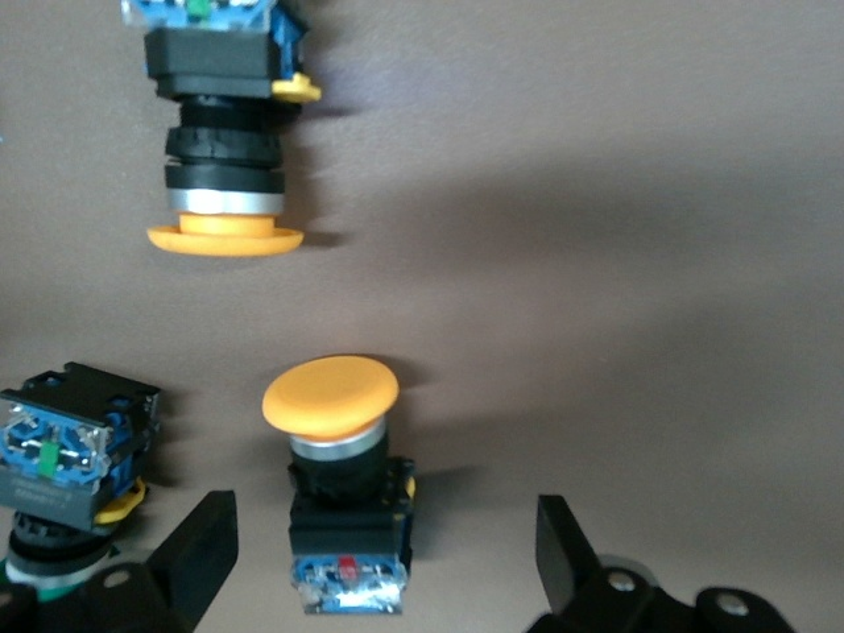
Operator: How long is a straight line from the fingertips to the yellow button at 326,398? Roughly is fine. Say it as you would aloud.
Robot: Five centimetres
